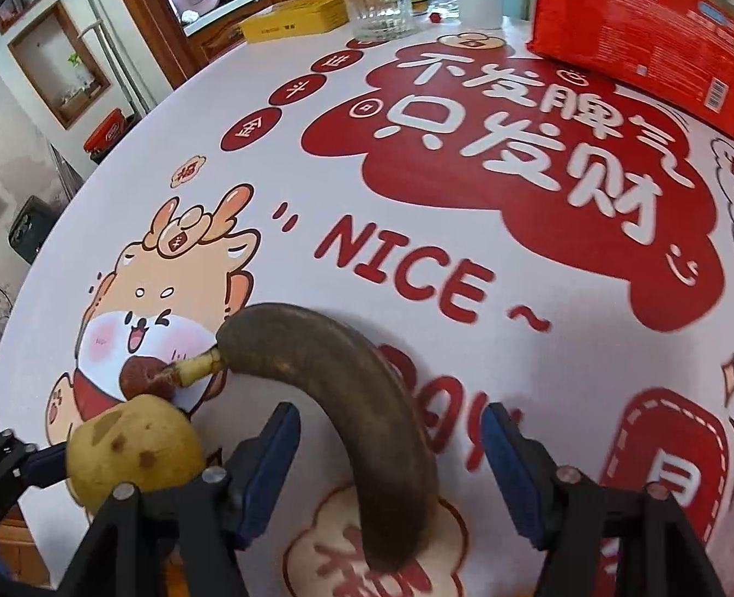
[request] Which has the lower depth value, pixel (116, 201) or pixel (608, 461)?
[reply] Pixel (608, 461)
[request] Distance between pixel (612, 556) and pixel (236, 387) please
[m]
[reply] 0.20 m
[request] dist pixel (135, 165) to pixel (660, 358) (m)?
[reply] 0.49 m
